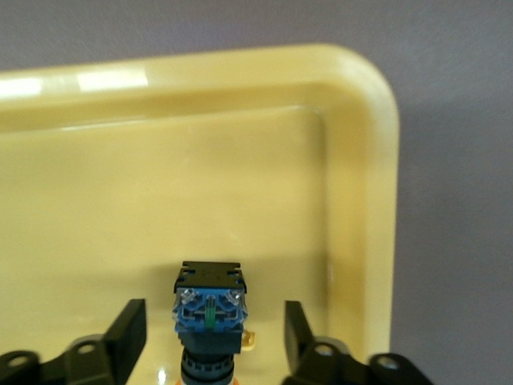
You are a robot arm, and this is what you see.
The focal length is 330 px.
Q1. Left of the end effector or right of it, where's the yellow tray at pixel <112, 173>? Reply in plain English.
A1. In the photo, the yellow tray at pixel <112, 173> is found to the left of the gripper.

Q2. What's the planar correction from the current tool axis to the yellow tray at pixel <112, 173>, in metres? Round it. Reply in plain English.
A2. In the gripper's own frame, pointing the fingers straight at the yellow tray at pixel <112, 173> calls for a shift of 0.06 m to the left and 0.07 m up.

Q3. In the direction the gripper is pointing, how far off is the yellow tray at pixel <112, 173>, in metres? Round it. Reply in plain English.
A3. The yellow tray at pixel <112, 173> lies ahead of the gripper tips, along the gripper axis, by 0.02 m.

